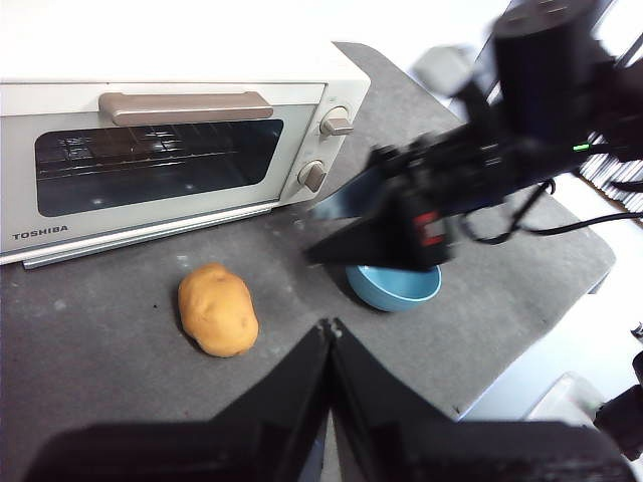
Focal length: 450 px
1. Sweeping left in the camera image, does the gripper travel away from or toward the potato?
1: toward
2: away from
1
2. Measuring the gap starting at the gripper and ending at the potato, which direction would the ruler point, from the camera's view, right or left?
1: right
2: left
2
